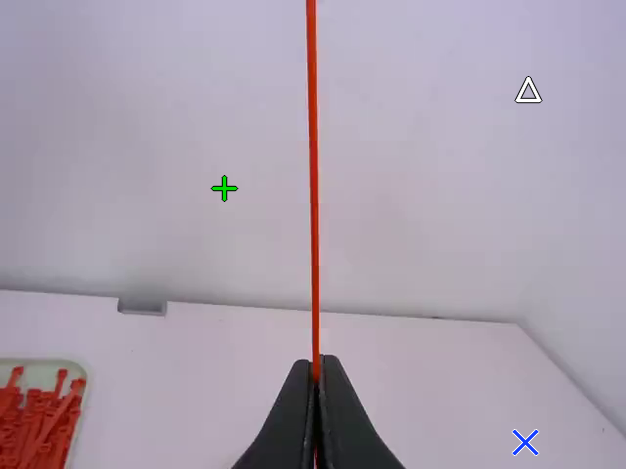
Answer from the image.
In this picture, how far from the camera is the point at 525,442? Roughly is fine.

Roughly 58 cm.

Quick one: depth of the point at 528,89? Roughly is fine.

Roughly 59 cm.

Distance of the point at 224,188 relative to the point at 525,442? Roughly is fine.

Roughly 59 cm.

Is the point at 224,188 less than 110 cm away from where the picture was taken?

Yes.

